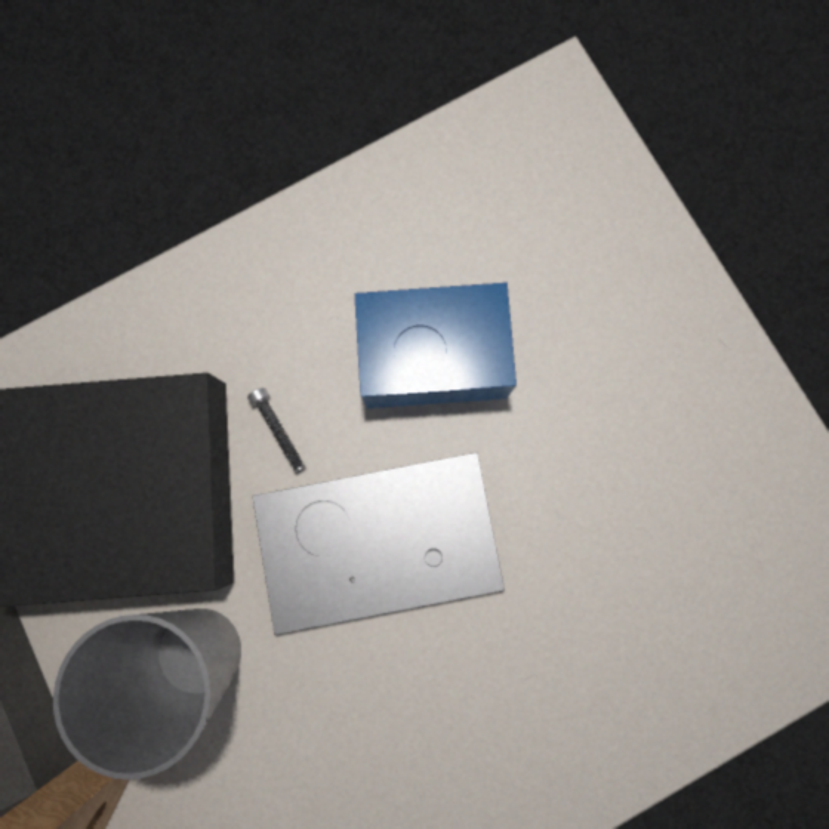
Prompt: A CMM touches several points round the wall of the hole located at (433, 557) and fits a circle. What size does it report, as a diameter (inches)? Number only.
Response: 0.5

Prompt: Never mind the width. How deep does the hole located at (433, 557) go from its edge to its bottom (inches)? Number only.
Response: 0.3

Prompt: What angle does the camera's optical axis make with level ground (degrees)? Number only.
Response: 82

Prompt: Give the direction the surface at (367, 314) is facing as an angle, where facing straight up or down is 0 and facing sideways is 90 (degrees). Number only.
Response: 0

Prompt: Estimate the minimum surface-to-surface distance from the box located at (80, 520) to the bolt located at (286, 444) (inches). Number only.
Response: 0.7

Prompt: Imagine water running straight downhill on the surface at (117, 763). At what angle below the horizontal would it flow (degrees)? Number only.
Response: 83

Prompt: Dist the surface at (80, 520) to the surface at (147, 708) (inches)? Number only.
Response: 5.1

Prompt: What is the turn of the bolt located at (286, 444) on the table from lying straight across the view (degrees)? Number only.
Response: 59

